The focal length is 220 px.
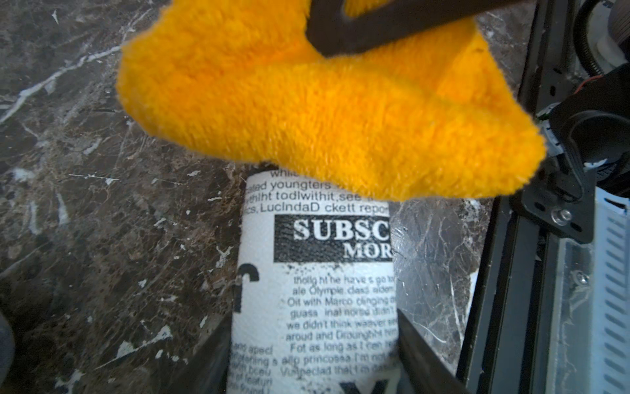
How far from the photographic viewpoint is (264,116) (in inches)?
2.84

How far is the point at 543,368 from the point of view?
165 millimetres

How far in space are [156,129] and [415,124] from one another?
86 mm

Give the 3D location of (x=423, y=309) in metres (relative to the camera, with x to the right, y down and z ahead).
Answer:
(0.085, 0.081, 0.169)

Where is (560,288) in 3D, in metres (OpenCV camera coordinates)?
(0.207, 0.072, 0.184)

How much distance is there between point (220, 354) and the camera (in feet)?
0.241

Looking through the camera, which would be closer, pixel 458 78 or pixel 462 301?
pixel 458 78

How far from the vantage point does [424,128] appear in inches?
2.78

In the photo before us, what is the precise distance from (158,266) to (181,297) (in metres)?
0.026

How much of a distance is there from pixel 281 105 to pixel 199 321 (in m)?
0.146

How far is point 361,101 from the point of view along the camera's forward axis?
73 millimetres

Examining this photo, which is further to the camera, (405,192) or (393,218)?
(393,218)

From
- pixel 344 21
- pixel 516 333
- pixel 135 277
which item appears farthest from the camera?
pixel 516 333

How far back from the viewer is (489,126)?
6.9 centimetres

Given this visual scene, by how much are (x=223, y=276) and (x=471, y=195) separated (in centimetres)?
15.4

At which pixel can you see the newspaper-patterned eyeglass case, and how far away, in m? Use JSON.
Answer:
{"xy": [317, 289], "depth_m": 0.074}

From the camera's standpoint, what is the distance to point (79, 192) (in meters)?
0.163

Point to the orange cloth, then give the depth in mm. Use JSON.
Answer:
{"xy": [324, 102], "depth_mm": 73}

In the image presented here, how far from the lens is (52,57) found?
19.3 centimetres
